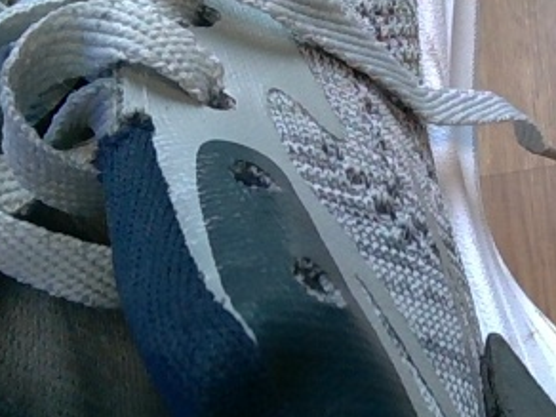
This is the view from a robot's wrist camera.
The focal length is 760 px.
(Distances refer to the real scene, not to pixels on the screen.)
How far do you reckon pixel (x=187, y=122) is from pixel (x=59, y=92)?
about 17 millimetres
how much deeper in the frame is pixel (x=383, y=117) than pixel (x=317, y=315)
about 30 millimetres
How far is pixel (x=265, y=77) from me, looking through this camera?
about 84 millimetres
